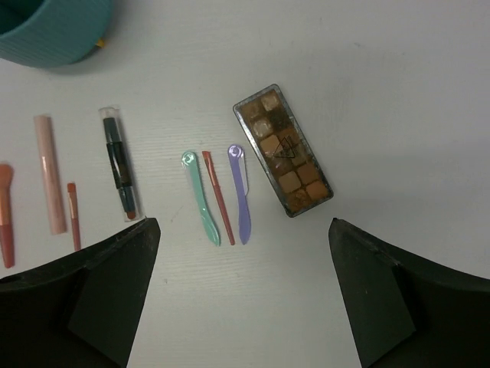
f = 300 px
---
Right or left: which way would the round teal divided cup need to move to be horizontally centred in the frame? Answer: Right
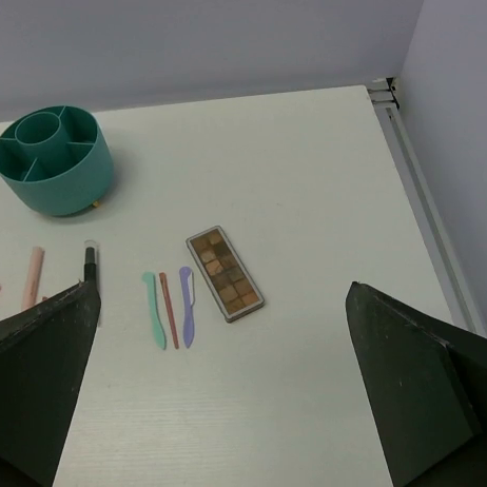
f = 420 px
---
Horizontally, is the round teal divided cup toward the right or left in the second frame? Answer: Left
